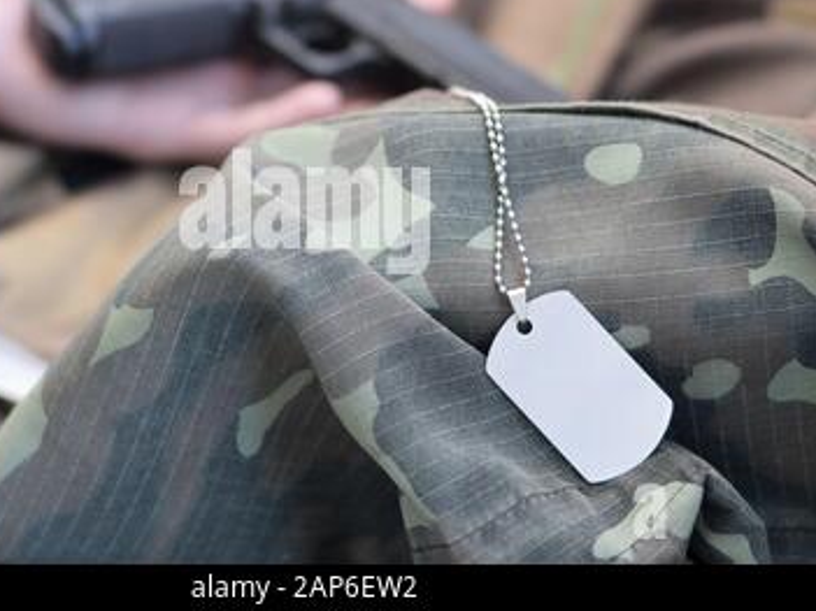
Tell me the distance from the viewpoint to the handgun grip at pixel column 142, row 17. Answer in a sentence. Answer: In camera coordinates, the handgun grip at pixel column 142, row 17 has a depth of 81.8 centimeters.
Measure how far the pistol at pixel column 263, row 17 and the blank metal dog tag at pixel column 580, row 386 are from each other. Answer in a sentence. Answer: From the pistol at pixel column 263, row 17 to the blank metal dog tag at pixel column 580, row 386 it is 29.4 centimeters.
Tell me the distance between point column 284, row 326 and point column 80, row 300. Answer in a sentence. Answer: The actual distance between point column 284, row 326 and point column 80, row 300 is close to 16.2 centimeters.
